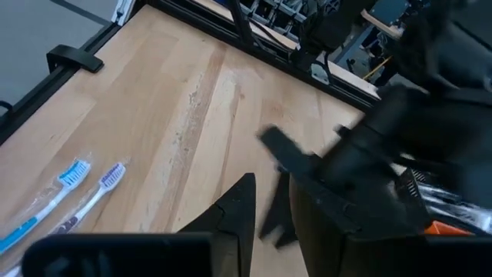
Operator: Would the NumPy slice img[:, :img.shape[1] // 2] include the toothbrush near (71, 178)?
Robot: yes
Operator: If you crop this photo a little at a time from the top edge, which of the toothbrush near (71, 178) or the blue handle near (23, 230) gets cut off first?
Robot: the toothbrush
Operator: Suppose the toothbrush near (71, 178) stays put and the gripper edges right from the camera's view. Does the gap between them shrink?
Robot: no
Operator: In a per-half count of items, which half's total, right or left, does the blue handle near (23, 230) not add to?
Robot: right
